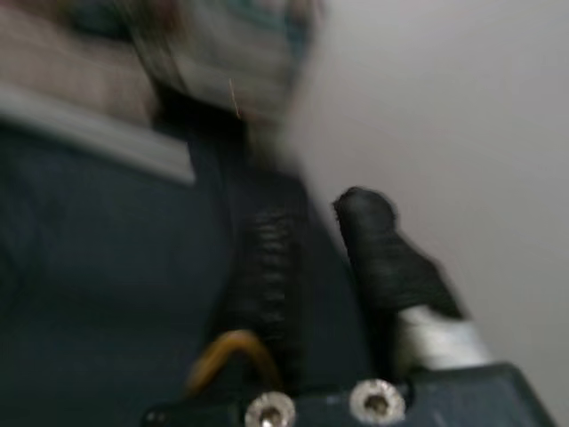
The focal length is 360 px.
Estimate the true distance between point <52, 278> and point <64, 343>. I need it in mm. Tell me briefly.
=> Point <52, 278> and point <64, 343> are 66 mm apart.
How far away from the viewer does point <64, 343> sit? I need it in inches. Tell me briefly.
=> The estimated depth of point <64, 343> from the camera is 11.2 in.
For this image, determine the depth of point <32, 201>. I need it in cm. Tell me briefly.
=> In camera coordinates, point <32, 201> has a depth of 37.1 cm.
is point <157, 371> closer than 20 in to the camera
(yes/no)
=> Yes.
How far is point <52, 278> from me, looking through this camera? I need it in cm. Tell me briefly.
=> The distance between the lens and point <52, 278> is 31.9 cm.
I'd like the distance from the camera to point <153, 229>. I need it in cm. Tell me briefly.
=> The depth of point <153, 229> is 41.5 cm.
